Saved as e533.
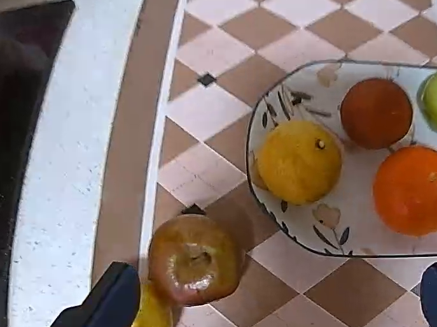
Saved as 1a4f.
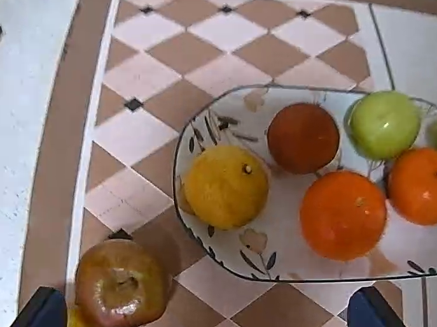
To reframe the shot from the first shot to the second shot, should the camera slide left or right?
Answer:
right
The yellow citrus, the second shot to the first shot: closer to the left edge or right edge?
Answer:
right edge
